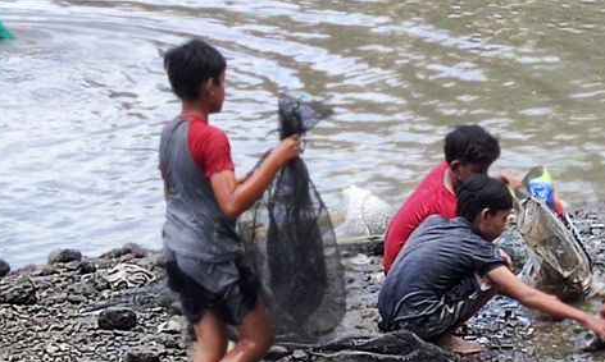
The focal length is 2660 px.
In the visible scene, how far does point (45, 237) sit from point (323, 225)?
800cm

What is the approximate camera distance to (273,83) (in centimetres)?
2516

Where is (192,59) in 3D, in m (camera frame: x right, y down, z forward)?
(-0.36, -0.41, 8.86)

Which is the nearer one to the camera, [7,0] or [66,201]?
[66,201]

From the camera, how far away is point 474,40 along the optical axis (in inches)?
1115

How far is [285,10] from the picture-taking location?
103 feet

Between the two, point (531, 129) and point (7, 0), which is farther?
point (7, 0)

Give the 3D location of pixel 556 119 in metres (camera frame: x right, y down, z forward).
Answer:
(2.15, -0.52, 22.49)

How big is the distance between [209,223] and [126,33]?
20.3 metres

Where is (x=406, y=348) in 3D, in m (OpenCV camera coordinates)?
(0.43, 0.70, 11.04)

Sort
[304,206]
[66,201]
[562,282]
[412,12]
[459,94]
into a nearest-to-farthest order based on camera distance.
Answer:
[304,206] < [562,282] < [66,201] < [459,94] < [412,12]

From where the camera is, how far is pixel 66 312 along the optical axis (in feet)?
42.5

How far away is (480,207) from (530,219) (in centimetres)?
98

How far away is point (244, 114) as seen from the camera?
23230 mm

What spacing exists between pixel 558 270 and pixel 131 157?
358 inches

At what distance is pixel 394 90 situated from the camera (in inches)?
966

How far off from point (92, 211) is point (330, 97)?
5.60 m

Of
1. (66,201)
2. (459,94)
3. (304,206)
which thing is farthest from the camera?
(459,94)

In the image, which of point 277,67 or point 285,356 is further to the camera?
point 277,67

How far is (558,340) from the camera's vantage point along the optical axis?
459 inches

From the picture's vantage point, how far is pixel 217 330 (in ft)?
30.1

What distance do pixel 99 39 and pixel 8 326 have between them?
53.9ft

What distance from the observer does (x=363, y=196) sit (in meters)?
15.7
